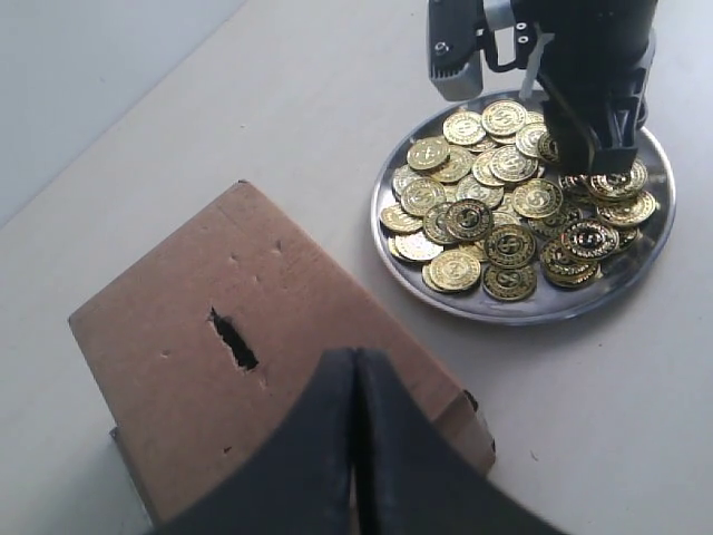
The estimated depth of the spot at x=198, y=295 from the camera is 29.8 centimetres.
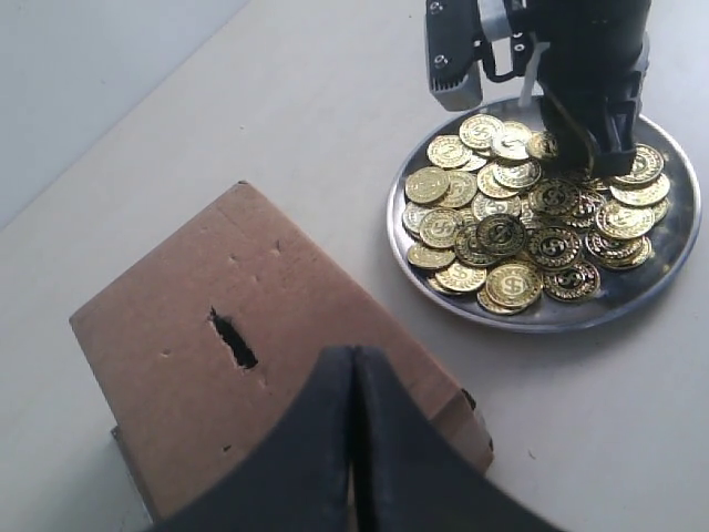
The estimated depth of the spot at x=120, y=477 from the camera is 37.2 centimetres.
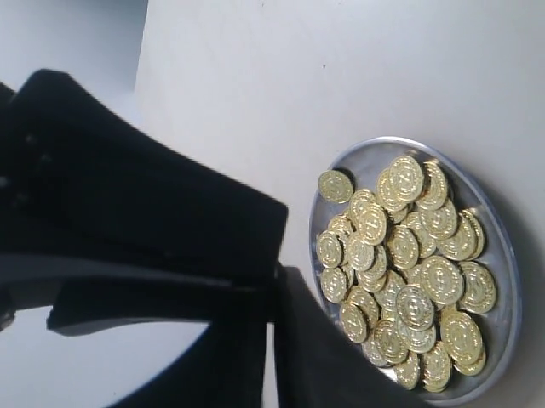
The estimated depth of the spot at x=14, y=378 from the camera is 53.7 centimetres.
